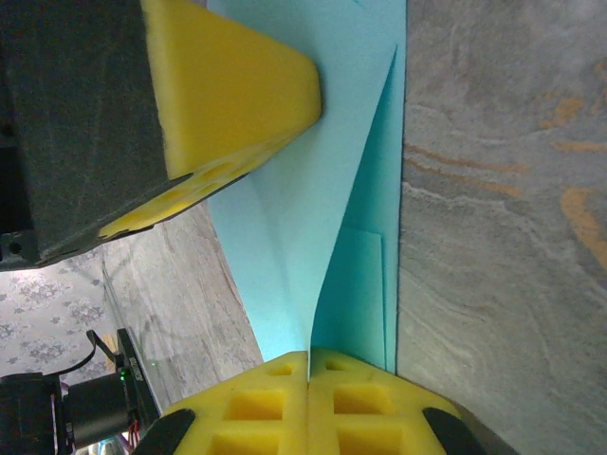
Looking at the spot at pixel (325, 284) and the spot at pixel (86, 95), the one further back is the spot at pixel (325, 284).
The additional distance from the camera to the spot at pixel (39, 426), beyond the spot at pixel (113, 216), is 25 centimeters.
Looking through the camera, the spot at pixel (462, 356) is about 7 centimeters away.
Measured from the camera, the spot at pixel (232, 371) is 16 centimeters away.
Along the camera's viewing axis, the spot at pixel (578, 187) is 5 centimeters out.
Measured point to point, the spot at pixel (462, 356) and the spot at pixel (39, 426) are 40 centimeters apart.
